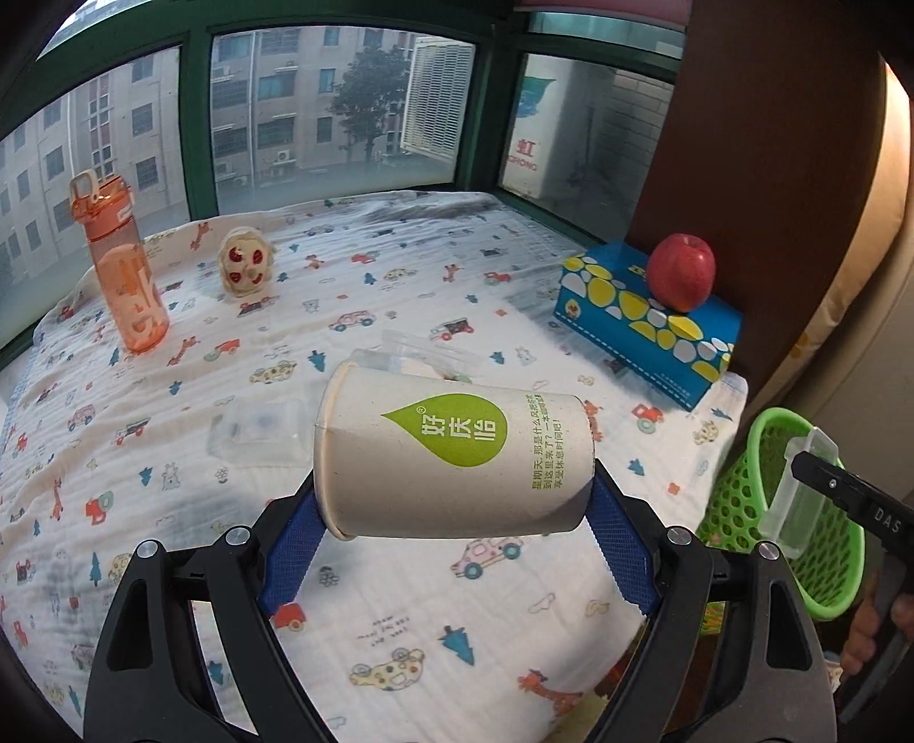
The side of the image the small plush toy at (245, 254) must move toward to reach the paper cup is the right.
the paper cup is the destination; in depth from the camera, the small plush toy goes closer
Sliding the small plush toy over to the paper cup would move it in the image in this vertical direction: down.
